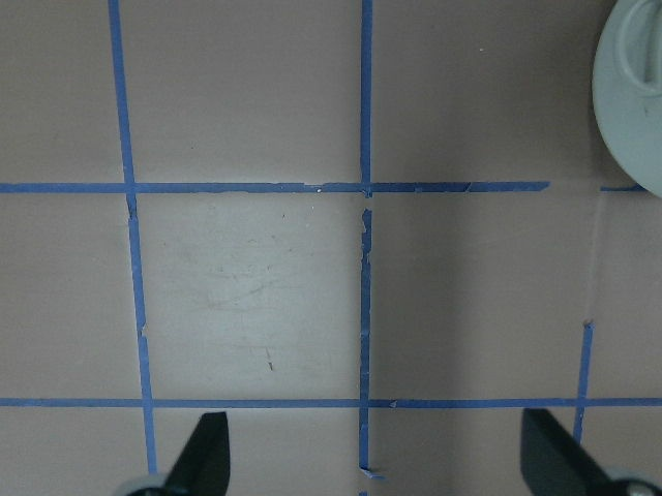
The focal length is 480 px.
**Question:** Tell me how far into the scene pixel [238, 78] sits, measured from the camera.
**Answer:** Pixel [238, 78] sits about 457 mm away.

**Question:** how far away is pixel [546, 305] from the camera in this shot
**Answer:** Depth: 505 mm.

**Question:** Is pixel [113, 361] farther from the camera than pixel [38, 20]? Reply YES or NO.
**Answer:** YES

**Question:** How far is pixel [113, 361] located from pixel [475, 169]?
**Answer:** approx 430 mm

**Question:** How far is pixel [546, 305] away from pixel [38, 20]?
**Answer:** About 573 mm apart.

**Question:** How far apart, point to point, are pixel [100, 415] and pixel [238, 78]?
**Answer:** Best guess: 393 mm.

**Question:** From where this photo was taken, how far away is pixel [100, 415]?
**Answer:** 531 mm or so.

